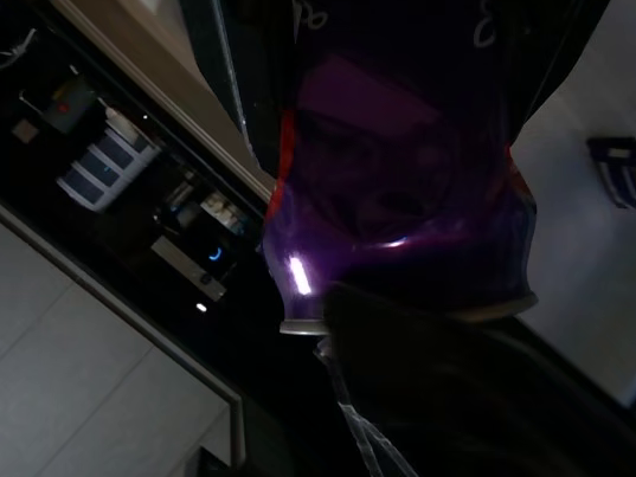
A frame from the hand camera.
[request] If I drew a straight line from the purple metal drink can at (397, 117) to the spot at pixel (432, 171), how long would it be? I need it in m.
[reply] 0.010
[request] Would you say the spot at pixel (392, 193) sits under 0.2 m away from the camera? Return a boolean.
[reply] true
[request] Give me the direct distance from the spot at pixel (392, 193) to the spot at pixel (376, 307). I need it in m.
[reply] 0.017
